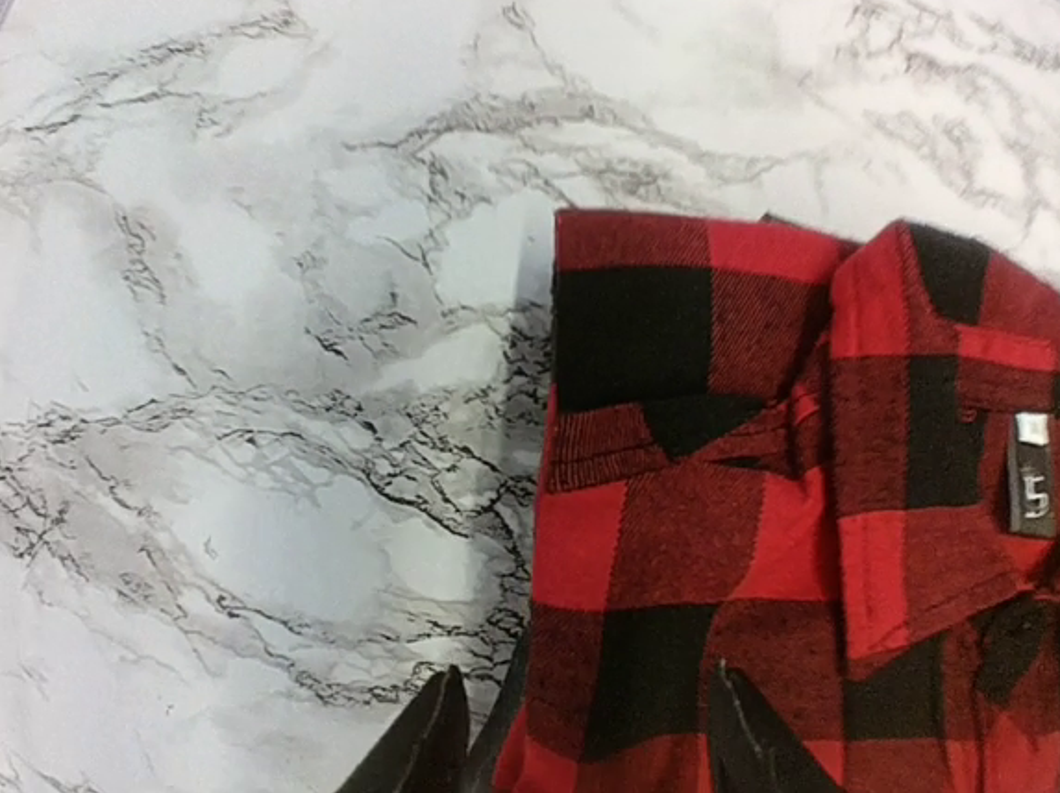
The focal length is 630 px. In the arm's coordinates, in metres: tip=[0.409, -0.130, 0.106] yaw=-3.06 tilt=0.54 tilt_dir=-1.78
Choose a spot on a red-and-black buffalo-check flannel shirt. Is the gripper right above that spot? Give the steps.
Red-and-black buffalo-check flannel shirt: at (774, 498)
Going straight down, the gripper lands at: (557, 626)
Error right in the picture ≈ 0.053 m
Error up in the picture ≈ 0.027 m
Picture right, in the arm's axes = (cos(yaw), sin(yaw)) = (cos(-3.06), sin(-3.06)) = (-0.997, -0.082)
Picture up, in the arm's axes = (-sin(yaw), cos(yaw)) = (0.082, -0.997)
Move = error right × picture right + error up × picture up = 0.053 × (-0.997, -0.082) + 0.027 × (0.082, -0.997) = (-0.051, -0.031) m
Goal = tip + move = (0.409, -0.130) + (-0.051, -0.031) = (0.358, -0.161) m
Length of the move = √((-0.051)² + (-0.031)²) = 0.060 m
Lined up (within 0.02 m)? 0.060 ≥ 0.02, so no
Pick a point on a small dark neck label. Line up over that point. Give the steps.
Small dark neck label: at (1033, 479)
Going straight down, the gripper lands at: (557, 626)
Error right in the picture ≈ 0.139 m
Error up in the picture ≈ 0.025 m
Picture right, in the arm's axes = (cos(yaw), sin(yaw)) = (cos(-3.06), sin(-3.06)) = (-0.997, -0.082)
Picture up, in the arm's axes = (-sin(yaw), cos(yaw)) = (0.082, -0.997)
Move = error right × picture right + error up × picture up = 0.139 × (-0.997, -0.082) + 0.025 × (0.082, -0.997) = (-0.137, -0.036) m
Goal = tip + move = (0.409, -0.130) + (-0.137, -0.036) = (0.272, -0.166) m
Length of the move = √((-0.137)² + (-0.036)²) = 0.142 m
Lined up before moving (within 0.02 m)? 0.142 ≥ 0.02, so no
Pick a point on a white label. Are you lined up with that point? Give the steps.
White label: at (1033, 424)
Going straight down, the gripper lands at: (557, 626)
Error right in the picture ≈ 0.143 m
Error up in the picture ≈ 0.041 m
Picture right, in the arm's axes = (cos(yaw), sin(yaw)) = (cos(-3.06), sin(-3.06)) = (-0.997, -0.082)
Picture up, in the arm's axes = (-sin(yaw), cos(yaw)) = (0.082, -0.997)
Move = error right × picture right + error up × picture up = 0.143 × (-0.997, -0.082) + 0.041 × (0.082, -0.997) = (-0.139, -0.053) m
Goal = tip + move = (0.409, -0.130) + (-0.139, -0.053) = (0.270, -0.183) m
Length of the move = √((-0.139)² + (-0.053)²) = 0.149 m
Lined up (within 0.02 m)? 0.149 ≥ 0.02, so no
